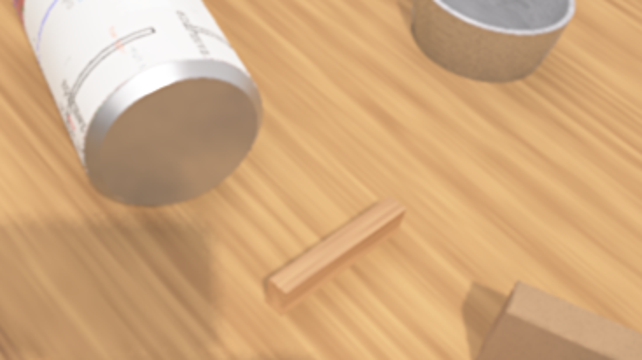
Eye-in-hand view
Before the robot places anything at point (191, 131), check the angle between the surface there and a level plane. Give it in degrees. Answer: 90 deg
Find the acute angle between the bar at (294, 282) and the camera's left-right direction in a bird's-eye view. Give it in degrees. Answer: 46 deg
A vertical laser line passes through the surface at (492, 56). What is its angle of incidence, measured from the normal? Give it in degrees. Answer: 82 deg
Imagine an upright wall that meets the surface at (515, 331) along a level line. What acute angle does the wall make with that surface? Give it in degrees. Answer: 0 deg
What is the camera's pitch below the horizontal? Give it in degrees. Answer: 44 deg
